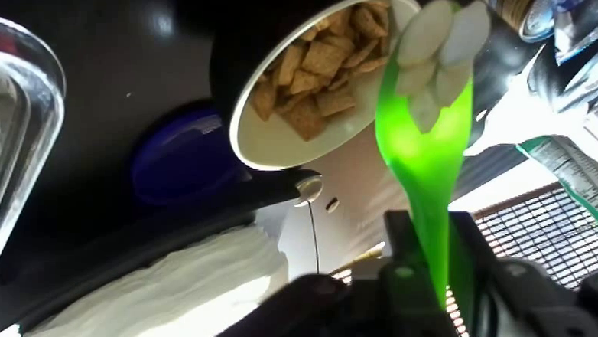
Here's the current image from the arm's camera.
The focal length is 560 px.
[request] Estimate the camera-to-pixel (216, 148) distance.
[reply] 0.377 m.
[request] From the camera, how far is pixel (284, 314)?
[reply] 0.109 m.
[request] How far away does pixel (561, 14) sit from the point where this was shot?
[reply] 0.342 m.
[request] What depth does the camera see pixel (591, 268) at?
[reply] 1.327 m.
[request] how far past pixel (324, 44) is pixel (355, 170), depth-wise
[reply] 0.255 m.
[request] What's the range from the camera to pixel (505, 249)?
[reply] 1.312 m.
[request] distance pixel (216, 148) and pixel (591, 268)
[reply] 1.248 m.
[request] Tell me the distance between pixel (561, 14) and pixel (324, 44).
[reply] 0.163 m.
